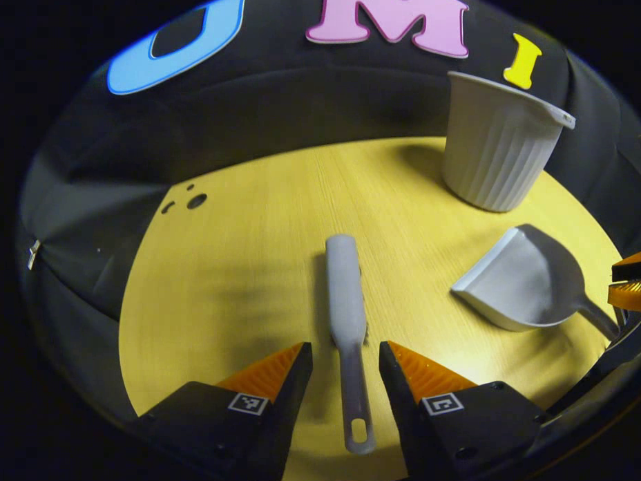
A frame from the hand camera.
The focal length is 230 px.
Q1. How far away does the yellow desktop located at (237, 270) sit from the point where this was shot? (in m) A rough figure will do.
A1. 0.30 m

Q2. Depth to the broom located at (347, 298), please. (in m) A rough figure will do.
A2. 0.19 m

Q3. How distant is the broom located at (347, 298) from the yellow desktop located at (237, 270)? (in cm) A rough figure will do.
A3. 18 cm

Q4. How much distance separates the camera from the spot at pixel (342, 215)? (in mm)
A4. 344 mm

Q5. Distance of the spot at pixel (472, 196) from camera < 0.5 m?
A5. yep

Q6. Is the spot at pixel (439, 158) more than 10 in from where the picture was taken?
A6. yep

